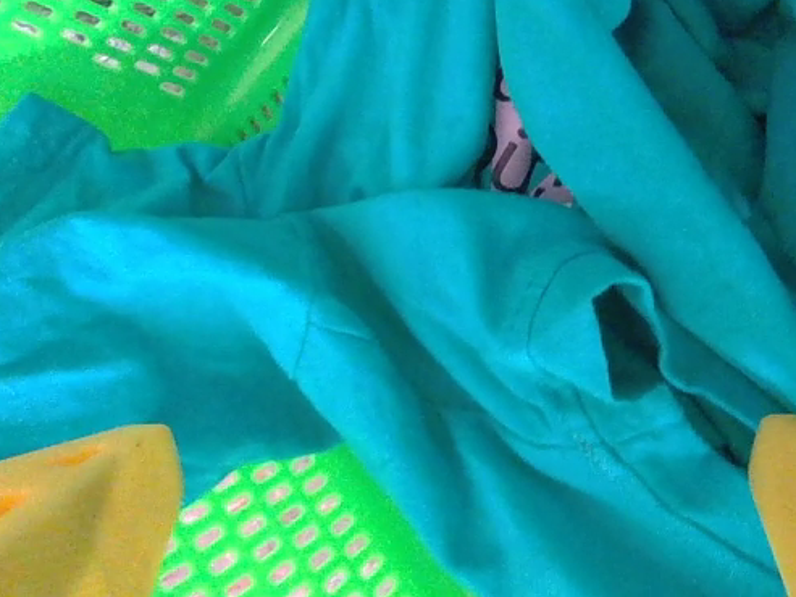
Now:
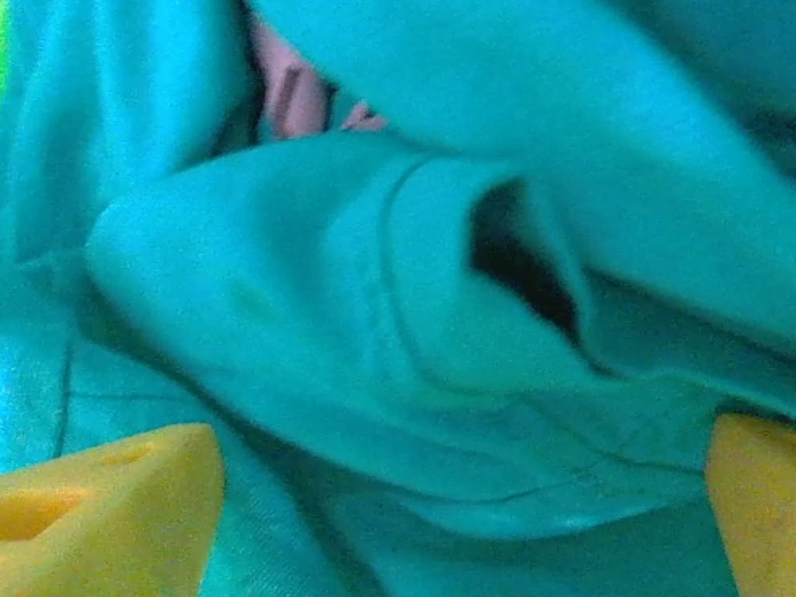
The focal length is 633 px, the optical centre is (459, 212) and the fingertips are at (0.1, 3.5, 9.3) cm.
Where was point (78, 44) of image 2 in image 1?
[352, 76]
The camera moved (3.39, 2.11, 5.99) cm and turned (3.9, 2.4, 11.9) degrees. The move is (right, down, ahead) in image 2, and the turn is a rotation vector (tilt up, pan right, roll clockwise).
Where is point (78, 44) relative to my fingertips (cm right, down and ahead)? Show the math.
Match in image 1: (352, 76)
Lens distortion: small
Corrected for the turn = (352, 76) rotated by (-3.9, -2.4, -11.9) degrees = (305, 147)
Parallax in x = 305 - 78 = 227 px
Pixels from centre = 305 - 459 = -154 px
Depth = (focal length × move right - pixels from centre × move ahead) / parallax = (633 × 3.39 - (-154) × 5.99) / 227 = (2145.87 - (-922.46)) / 227 = 3068.33 / 227 = 13.5 cm
Right of the camera = (x - centre x) × depth / focal length = (78 - 459) × 13.5 / 633 = -8.1 cm
Down from the camera = (y - centre y) × depth / focal length = (44 - 212) × 13.5 / 633 = -3.6 cm
From the fingertips = (right, down, depth) - fingertips = (-8.1, -3.6, 13.5) - (0.1, 3.5, 9.3) = (-8.2, -7.1, 4.2) cm
Between the fingers? no
